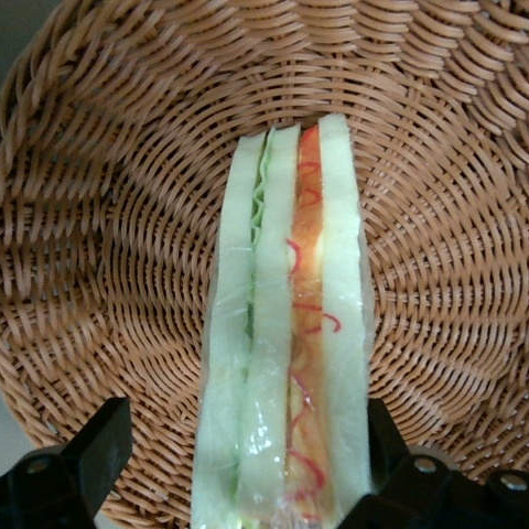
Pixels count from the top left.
1. In the left-right direction, how far is the wrapped sandwich @ (289, 331) from the fingers?
Right 1.5 cm.
2. In the left-right direction, how far is the basket weave @ (57, 276) from the fingers?
Options: left 9.6 cm | right 9.6 cm
left 9.6 cm
3. which way in the cam pic up or down so the jaws face the basket weave @ (57, 276)
Options: down | up
up
